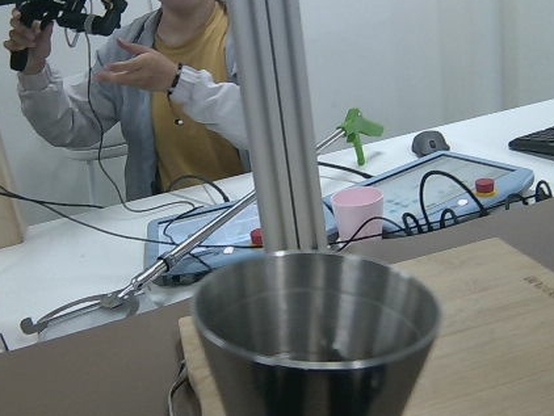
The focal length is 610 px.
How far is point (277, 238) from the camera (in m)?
0.612
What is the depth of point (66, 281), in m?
0.970
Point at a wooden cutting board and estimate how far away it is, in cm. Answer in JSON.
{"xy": [533, 364], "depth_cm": 42.8}
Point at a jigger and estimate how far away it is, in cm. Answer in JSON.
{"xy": [317, 337], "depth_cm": 16.4}
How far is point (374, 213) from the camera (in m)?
0.856
